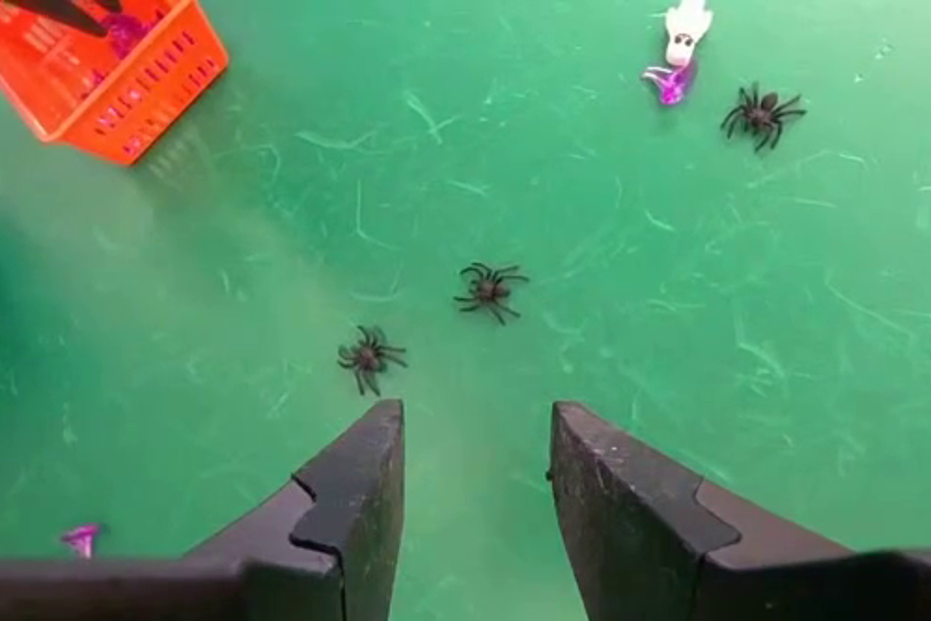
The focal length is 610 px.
Q1. To bring the black spider near (364, 357) within the gripper's grasp, should the gripper travel toward the camera image's left side?
A1. yes

Q2. If this image were split down the middle into two tiles, which tile would hold the part of the orange tray near (97, 99), left or right?
A2. left

